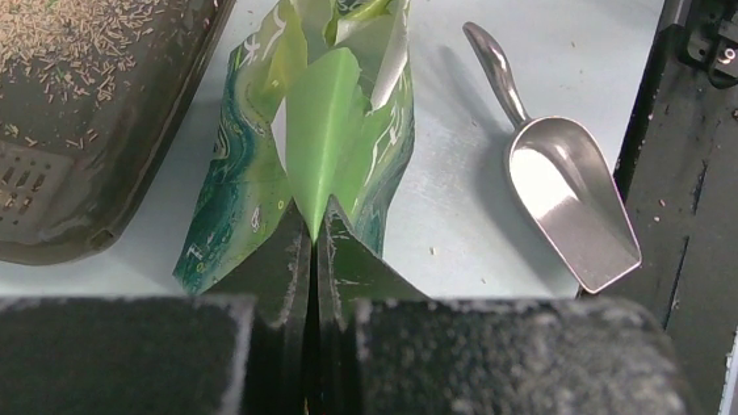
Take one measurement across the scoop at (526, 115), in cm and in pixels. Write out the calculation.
Physical size ≈ 23.1 cm
Edges: (473, 23), (619, 278)
Size in the image = √((619 − 473)² + (278 − 23)²) = 294 px
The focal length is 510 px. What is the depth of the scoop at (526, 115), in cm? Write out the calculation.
Distance from the camera = focal length × physical size / size in the image = 510 × 23.1 / 294 = 40.1 cm
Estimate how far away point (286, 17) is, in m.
0.23
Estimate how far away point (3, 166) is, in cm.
32.5
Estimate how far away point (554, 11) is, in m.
0.47
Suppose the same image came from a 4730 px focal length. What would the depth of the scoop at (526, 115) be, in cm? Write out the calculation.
Distance from the camera = focal length × physical size / size in the image = 4730 × 23.1 / 294 = 371.6 cm
